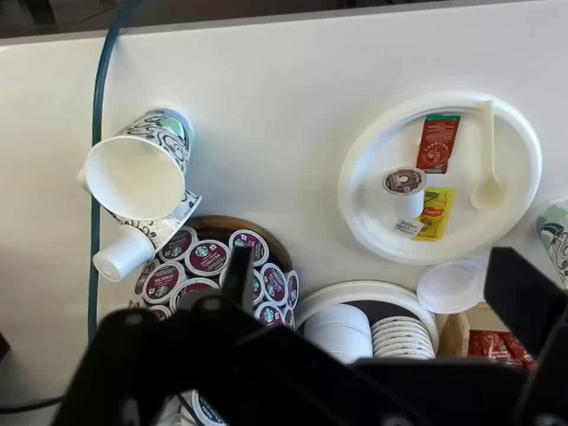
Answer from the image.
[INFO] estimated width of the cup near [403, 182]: 4.0 centimeters
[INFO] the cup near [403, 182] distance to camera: 48.0 centimeters
